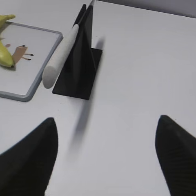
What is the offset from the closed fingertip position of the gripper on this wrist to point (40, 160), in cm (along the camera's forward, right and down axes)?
(-2.7, -3.2, 0.8)

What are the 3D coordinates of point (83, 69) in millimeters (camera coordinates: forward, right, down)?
(440, -33, -62)

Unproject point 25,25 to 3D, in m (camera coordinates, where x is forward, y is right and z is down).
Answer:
(0.539, -0.190, -0.192)

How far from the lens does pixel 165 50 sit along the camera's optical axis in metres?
0.528

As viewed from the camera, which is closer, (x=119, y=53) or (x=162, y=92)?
(x=162, y=92)

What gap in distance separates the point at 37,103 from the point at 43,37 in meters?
0.196

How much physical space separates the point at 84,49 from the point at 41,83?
0.122 meters

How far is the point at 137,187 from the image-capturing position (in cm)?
32.9

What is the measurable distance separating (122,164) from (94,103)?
0.133m

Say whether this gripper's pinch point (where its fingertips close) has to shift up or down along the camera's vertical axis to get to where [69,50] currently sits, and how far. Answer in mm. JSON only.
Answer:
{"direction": "up", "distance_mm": 93}

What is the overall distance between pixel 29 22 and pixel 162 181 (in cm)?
50.4

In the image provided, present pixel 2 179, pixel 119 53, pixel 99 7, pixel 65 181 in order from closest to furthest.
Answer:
pixel 2 179, pixel 65 181, pixel 119 53, pixel 99 7

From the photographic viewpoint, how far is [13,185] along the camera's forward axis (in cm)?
6.9

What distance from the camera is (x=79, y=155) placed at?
0.355m

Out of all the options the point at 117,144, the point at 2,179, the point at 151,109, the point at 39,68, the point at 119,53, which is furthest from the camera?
the point at 119,53

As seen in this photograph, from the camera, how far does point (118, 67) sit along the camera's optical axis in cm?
48.3

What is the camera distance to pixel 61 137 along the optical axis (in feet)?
1.221

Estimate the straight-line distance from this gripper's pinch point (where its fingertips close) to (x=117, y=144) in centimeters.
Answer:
25.7

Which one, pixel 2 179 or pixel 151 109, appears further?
pixel 151 109

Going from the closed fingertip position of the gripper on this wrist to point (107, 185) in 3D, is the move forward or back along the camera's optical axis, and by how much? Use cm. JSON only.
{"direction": "forward", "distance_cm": 20.6}

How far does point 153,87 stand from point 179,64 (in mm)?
114

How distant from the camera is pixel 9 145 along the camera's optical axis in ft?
1.178

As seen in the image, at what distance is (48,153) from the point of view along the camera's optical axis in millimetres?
104

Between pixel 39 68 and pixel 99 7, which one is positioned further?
pixel 99 7

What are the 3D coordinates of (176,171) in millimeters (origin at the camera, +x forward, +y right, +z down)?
(92, 36, 34)

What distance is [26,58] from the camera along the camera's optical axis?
0.472m
